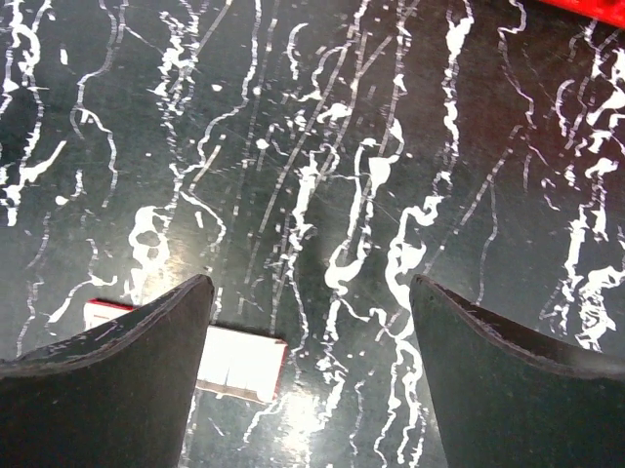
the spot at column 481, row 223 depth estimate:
26 cm
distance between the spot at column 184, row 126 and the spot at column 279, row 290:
13 cm
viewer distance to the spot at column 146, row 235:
25 cm
